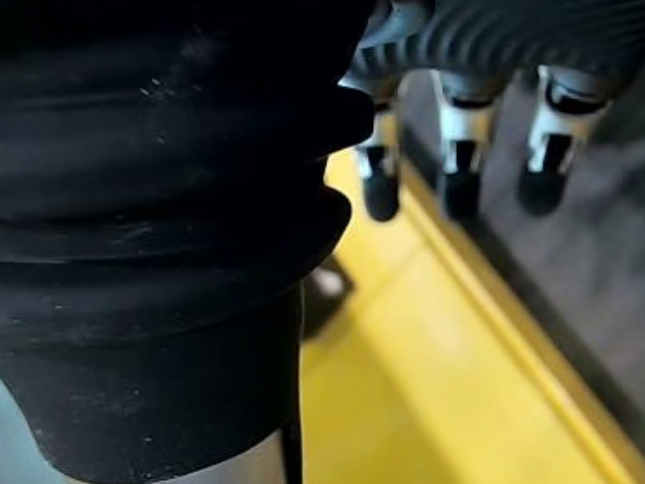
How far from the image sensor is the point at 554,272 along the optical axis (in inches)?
24.17

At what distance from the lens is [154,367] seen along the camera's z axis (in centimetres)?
6.8

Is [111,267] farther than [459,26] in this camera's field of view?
No

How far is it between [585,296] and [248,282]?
24.44 inches

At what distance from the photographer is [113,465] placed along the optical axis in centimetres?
7.4

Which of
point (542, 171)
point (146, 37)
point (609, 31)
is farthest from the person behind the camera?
point (542, 171)

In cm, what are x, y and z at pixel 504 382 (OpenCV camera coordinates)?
(17.1, 13.2, 46.9)

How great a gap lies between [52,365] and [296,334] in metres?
0.03

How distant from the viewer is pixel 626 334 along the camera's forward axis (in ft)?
1.86

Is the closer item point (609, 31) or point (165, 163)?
point (165, 163)

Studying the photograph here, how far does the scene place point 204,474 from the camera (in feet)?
0.25

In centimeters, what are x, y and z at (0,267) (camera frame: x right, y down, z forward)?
(-3.7, 0.3, 6.6)

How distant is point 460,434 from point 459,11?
1.603 ft

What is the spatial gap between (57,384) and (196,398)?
0.055 ft

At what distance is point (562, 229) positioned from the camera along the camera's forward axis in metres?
0.60

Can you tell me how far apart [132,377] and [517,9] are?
3.14 inches

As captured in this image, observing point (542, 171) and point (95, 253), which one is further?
point (542, 171)

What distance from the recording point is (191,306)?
2.55 inches

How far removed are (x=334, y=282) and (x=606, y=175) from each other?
330mm

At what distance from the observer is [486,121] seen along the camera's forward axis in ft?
0.52

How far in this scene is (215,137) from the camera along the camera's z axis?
5.9 centimetres

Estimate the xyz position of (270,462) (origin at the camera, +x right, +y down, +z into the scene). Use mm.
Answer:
(-8, 35, 84)

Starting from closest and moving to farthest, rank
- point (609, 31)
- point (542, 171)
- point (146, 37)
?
point (146, 37)
point (609, 31)
point (542, 171)
